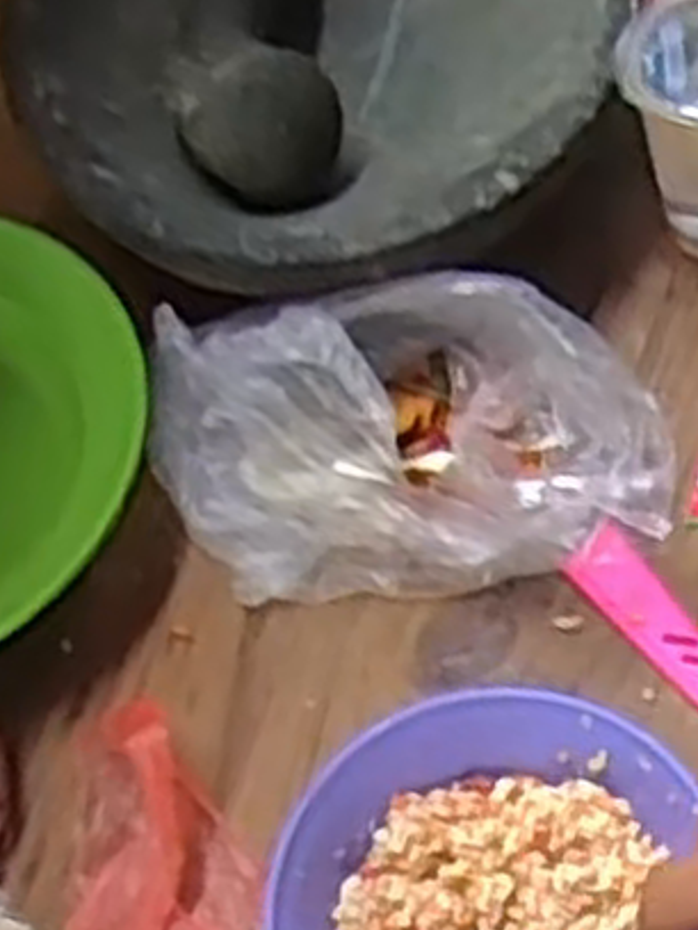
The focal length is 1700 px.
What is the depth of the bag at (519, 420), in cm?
62.1
